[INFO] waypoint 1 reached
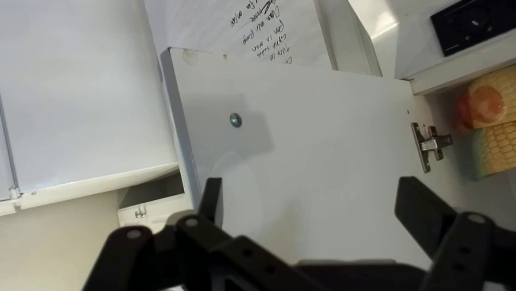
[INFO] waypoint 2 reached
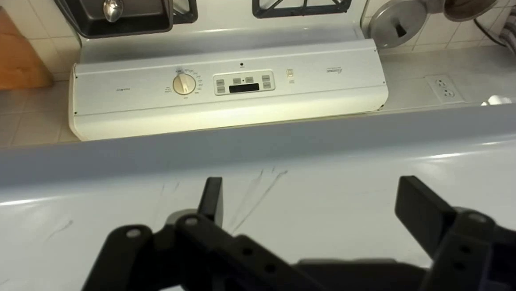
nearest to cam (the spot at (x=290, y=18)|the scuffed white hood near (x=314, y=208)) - the scuffed white hood near (x=314, y=208)
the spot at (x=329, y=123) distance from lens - 24.5 centimeters
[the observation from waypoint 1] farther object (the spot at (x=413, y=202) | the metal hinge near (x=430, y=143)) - the metal hinge near (x=430, y=143)
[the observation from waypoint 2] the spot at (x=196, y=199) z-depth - 22.8 centimeters
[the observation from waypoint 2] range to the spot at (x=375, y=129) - 24.3 centimeters
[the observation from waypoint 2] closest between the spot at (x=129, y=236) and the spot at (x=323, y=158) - the spot at (x=129, y=236)
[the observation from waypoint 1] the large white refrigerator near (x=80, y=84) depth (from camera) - 99.8 centimeters
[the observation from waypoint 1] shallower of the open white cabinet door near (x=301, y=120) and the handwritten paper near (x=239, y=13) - the open white cabinet door
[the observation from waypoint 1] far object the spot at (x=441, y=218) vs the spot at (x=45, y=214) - the spot at (x=45, y=214)
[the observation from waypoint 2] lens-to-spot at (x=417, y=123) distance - 24.7 centimeters
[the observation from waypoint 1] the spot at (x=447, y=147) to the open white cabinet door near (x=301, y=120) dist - 34.6 centimeters
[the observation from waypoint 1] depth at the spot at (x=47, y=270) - 154.0 centimeters
